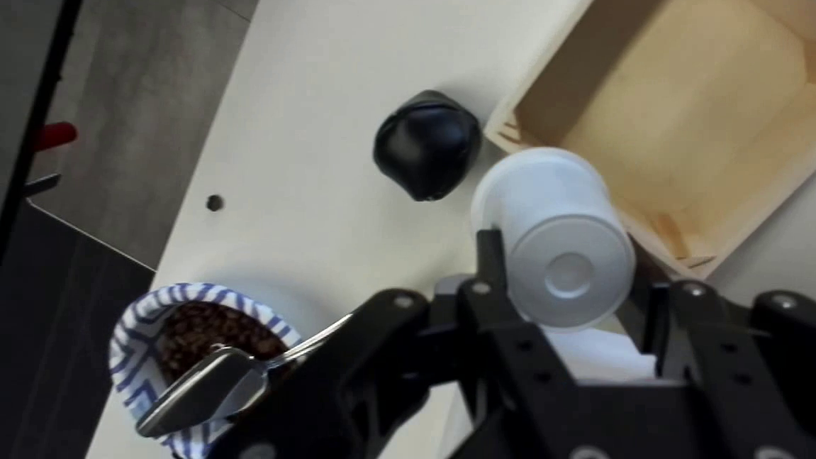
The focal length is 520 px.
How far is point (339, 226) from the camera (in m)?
0.344
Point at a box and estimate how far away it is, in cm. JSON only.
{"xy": [707, 84], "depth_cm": 28.9}
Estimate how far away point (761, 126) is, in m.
0.294
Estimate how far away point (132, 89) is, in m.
1.325
